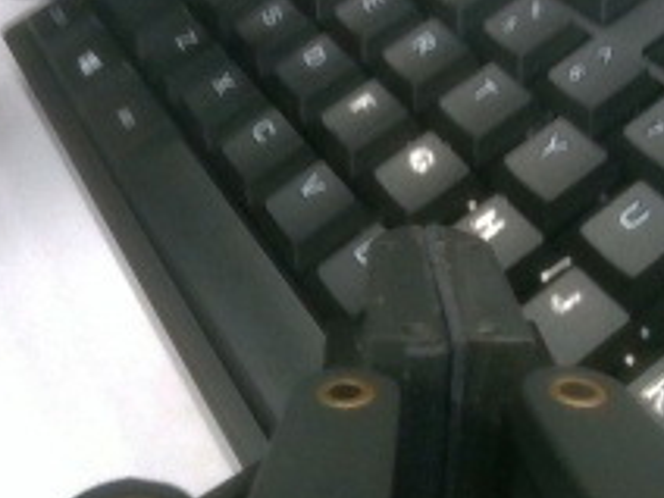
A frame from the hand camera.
**I want to know how far the surface at (167, 396) is from the surface at (54, 227). A rough figure will do. Write numbers in words.**
six centimetres

**Could you figure out which of the surface at (1, 186) and the surface at (349, 48) is farther away?**
the surface at (1, 186)

**Length of the straight line joining the surface at (349, 48) and the surface at (51, 148)? A rough figure will do. Write numbers in words.**
eight centimetres

**How far is the surface at (54, 227) from me, looking through this camera? A rough figure will do. Write numbers in words.**
seventeen centimetres

**Would the surface at (408, 104) be farther from the viewpoint than the surface at (51, 148)? True or false?**
false

